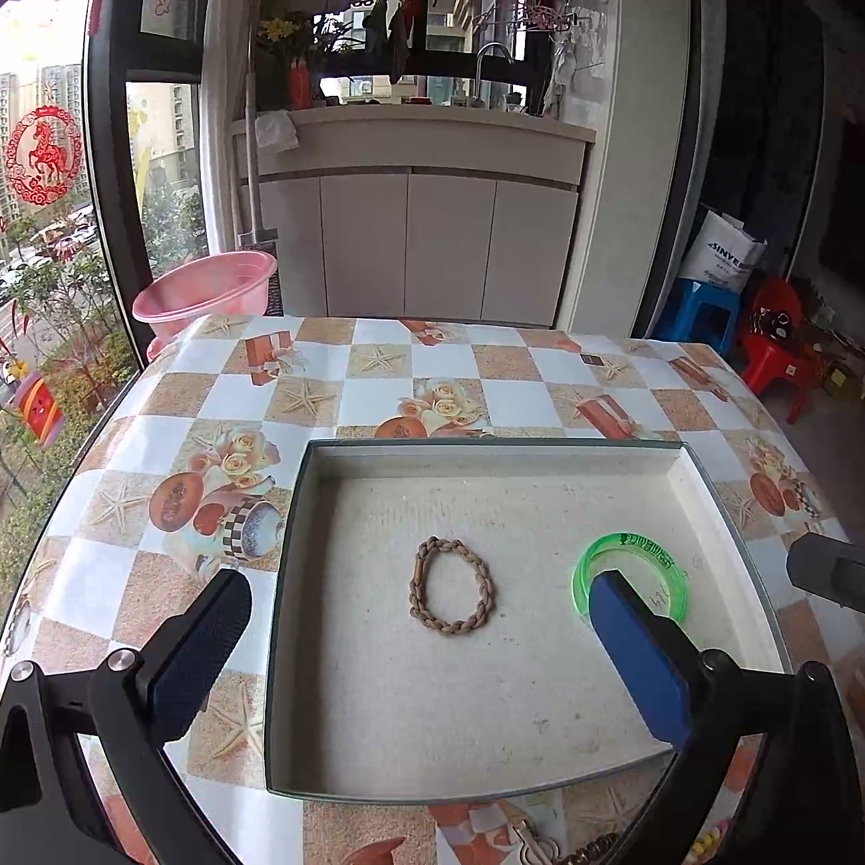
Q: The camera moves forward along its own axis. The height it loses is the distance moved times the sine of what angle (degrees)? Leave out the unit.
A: 42
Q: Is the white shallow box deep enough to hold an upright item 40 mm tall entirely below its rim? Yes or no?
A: No
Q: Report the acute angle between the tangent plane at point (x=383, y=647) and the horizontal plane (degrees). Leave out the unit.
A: 4
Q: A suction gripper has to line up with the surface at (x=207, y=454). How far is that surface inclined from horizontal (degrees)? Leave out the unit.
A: 0
